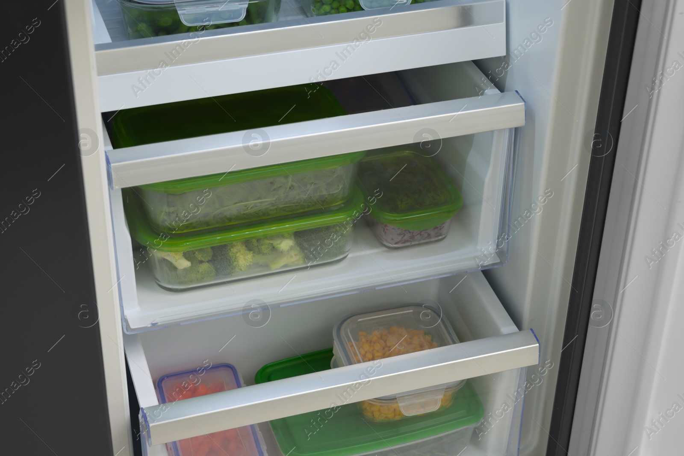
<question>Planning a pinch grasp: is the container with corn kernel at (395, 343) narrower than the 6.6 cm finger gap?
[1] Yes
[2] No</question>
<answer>[2]</answer>
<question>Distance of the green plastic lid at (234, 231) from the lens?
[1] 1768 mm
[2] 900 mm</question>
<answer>[2]</answer>
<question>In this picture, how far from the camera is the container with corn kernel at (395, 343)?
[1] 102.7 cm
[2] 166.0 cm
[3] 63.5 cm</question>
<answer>[1]</answer>
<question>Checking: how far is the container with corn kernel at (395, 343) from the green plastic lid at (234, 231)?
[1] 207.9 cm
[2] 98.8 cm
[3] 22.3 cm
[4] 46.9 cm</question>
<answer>[3]</answer>
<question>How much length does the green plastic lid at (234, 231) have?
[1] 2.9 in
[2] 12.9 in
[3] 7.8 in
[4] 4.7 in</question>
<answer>[3]</answer>
